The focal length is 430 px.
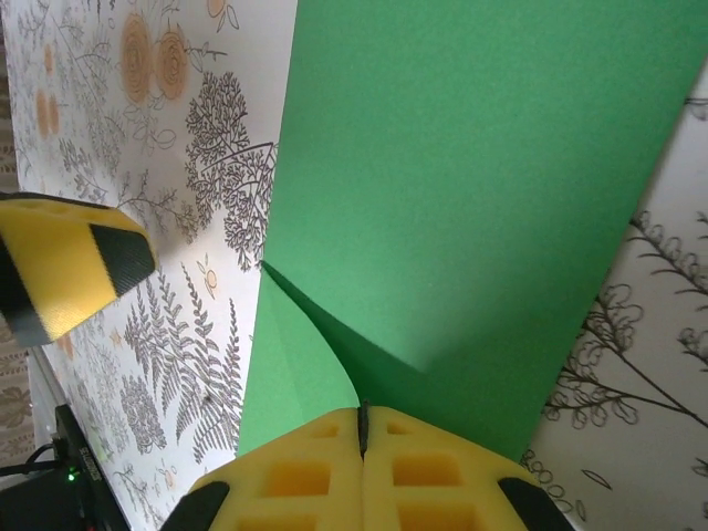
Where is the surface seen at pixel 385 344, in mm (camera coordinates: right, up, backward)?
(7, -20, -110)

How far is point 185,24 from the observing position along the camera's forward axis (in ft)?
0.54

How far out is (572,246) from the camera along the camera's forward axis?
0.08 metres

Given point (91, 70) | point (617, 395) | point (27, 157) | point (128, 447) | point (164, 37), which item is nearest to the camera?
point (617, 395)

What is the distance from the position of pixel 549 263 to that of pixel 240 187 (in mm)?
109

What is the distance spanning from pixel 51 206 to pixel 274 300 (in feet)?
0.33

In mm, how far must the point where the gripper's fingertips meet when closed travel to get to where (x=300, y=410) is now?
52

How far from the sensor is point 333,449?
72 millimetres

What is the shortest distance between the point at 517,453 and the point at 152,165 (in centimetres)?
19.6

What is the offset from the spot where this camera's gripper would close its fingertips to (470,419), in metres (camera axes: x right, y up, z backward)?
(0.024, 0.001, -0.002)

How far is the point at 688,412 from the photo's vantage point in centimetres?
6.8

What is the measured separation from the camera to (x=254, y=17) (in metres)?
0.13

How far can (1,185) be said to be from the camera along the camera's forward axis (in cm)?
51.8

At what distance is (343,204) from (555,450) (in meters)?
0.07

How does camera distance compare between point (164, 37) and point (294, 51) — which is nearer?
point (294, 51)

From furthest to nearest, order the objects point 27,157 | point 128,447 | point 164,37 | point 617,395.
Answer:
point 27,157 > point 128,447 > point 164,37 > point 617,395

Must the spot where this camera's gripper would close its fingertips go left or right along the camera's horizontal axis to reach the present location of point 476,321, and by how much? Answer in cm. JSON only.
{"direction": "right", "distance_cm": 2.4}

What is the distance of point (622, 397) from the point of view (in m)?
0.07

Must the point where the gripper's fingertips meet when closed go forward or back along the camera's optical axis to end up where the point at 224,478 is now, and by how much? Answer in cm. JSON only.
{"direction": "back", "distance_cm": 2.9}

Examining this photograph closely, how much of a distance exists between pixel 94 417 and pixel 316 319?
0.33m

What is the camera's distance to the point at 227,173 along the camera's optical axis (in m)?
0.16

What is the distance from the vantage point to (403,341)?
10.6 centimetres

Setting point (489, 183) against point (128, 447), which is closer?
point (489, 183)

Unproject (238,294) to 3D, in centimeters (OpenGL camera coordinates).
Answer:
(-4.5, -1.1, -16.3)

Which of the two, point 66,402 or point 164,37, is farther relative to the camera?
point 66,402

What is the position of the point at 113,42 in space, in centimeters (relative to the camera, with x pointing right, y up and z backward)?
(-12.6, 11.5, -22.1)

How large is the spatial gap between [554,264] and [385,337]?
0.153 feet
